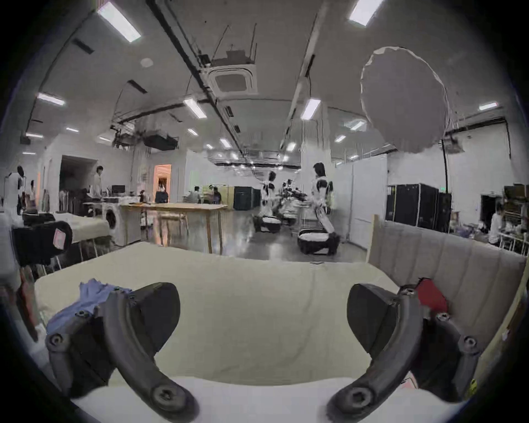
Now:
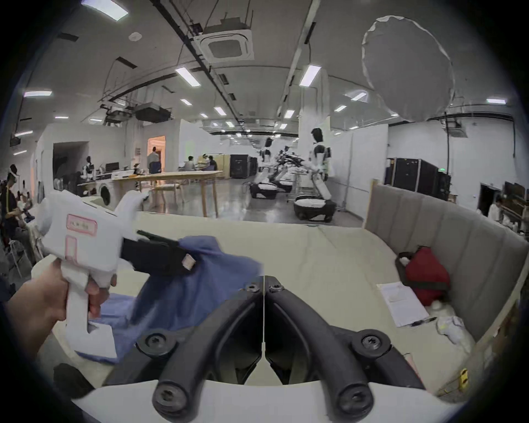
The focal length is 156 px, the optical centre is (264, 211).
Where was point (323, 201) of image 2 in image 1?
[327, 234]
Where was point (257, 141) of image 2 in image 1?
[260, 173]
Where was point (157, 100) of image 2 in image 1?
[165, 128]
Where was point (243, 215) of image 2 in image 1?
[247, 247]
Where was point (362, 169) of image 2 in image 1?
[364, 200]
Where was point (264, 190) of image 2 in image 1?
[268, 223]
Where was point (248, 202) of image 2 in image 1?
[252, 235]
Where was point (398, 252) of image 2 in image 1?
[401, 284]
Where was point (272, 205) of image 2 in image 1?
[276, 239]
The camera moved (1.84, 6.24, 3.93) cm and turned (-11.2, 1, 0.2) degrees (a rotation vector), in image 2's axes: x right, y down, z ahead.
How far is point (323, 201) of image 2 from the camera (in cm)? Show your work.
Same point in image 1: (327, 234)
Lens distortion: small
With the camera's turn undone = (327, 234) rotated by (11.2, -1, -0.2) degrees = (323, 203)
Shift in y = 203 − 201 = 2 px, too small to triangulate
Estimated depth ≈ 243.9 cm
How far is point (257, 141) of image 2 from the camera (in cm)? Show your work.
Same point in image 1: (260, 173)
Lens distortion: small
With the camera's turn undone = (260, 173) rotated by (11.2, -1, -0.2) degrees = (257, 139)
Shift in y = 139 − 141 = -2 px, too small to triangulate
Estimated depth ≈ 766.6 cm
